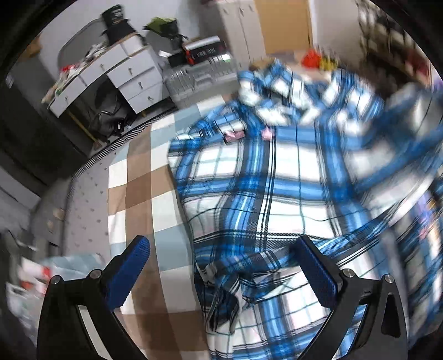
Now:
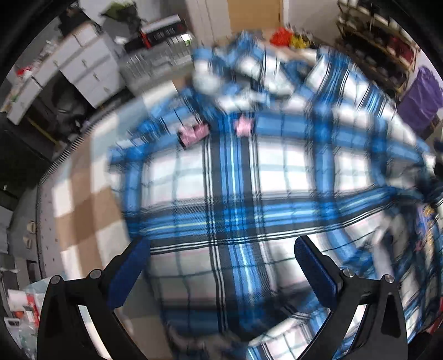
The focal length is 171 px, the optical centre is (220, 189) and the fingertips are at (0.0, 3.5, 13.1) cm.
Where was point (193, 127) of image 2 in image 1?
[234, 131]
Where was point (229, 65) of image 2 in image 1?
[266, 85]
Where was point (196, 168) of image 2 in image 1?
[232, 157]
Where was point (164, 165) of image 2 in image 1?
[211, 153]
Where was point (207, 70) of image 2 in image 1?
[250, 88]
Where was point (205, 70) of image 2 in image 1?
[248, 88]
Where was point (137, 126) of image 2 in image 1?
[196, 124]
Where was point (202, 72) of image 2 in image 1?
[246, 89]
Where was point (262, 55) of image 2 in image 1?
[290, 78]
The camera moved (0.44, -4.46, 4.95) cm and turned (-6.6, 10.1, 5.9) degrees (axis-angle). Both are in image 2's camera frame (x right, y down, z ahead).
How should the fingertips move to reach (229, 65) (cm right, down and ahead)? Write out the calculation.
Same point in image 1: (266, 85)
Lens distortion: too large to triangulate
Depth ~ 18.8 cm
Right of the camera ~ 1.2 cm
Down from the camera ~ -16.9 cm
From the fingertips = (right, down, depth) - fingertips = (1.2, -16.9, 18.8) - (0.0, 3.5, 13.1) = (1.2, -20.4, 5.7) cm
Would the fingertips close on that exact spot? no
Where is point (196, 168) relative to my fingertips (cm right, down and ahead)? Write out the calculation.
Same point in image 1: (232, 157)
Lens distortion: small
Without the rotation = (232, 157) rotated by (6.6, -10.1, -5.9) degrees = (197, 136)
Disparity in y = 136 - 168 = -32 px
Pixels from centre = 136 - 189 = -53 px
Depth = (focal length * move down - pixels from centre * move ahead) / disparity = (171 * (-4.46) - (-53) * 4.95) / (-32) = (-762.66 - (-262.35)) / (-32) = -500.31 / (-32) = 15.6 cm
Right of the camera = (x - centre x) * depth / focal length = (196 - 220) * 15.6 / 171 = -2.2 cm
Down from the camera = (y - centre y) * depth / focal length = (168 - 189) * 15.6 / 171 = -1.9 cm
From the fingertips = (right, down, depth) - fingertips = (-2.2, -1.9, 15.6) - (0.0, 3.5, 13.1) = (-2.2, -5.4, 2.5) cm
Would the fingertips close on that exact spot? no
